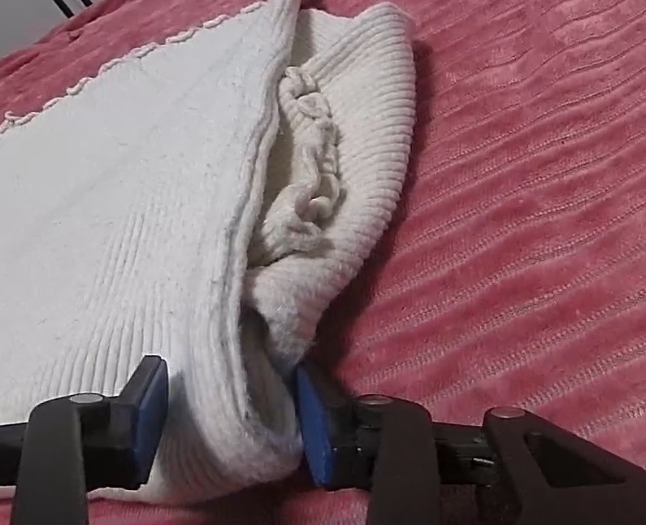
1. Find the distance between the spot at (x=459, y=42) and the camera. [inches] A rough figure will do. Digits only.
9
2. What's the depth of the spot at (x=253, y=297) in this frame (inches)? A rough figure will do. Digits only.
5
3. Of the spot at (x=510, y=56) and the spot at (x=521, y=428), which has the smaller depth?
spot at (x=521, y=428)
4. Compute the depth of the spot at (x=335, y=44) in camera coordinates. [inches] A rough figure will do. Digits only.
8
